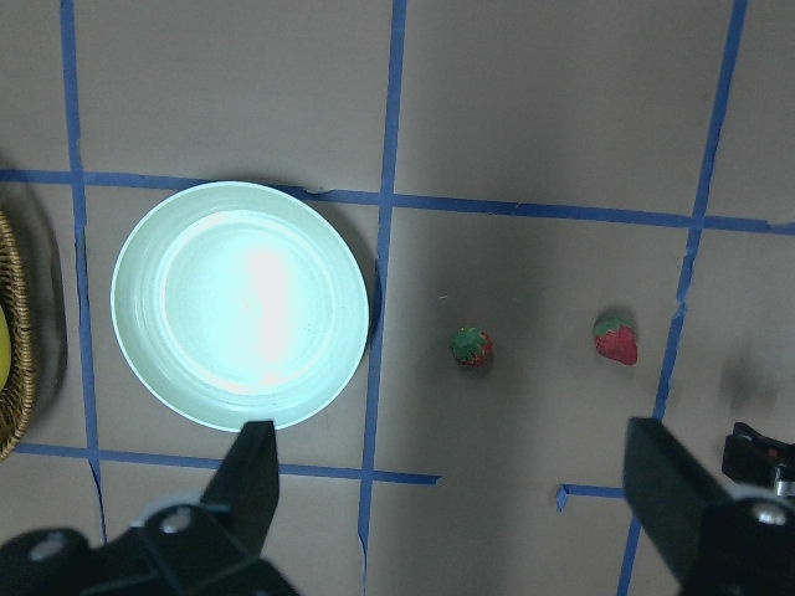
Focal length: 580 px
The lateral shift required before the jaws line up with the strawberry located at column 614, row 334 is 0.137 meters right.
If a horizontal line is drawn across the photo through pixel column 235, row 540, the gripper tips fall above it.
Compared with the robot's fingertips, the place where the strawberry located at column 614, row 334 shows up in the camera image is higher.
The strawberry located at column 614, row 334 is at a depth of 0.436 meters.
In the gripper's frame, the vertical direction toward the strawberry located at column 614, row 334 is down.
